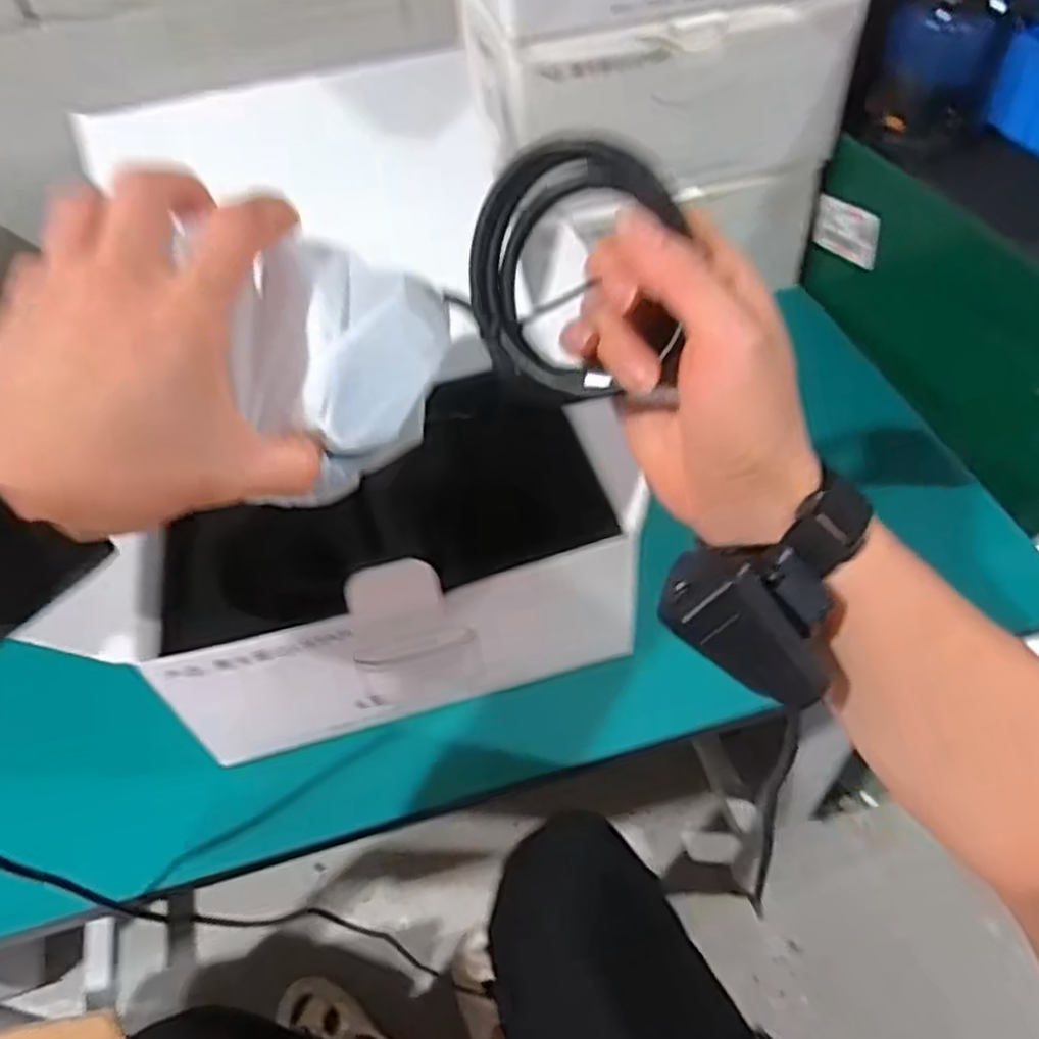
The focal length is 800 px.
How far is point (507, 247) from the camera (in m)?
0.289
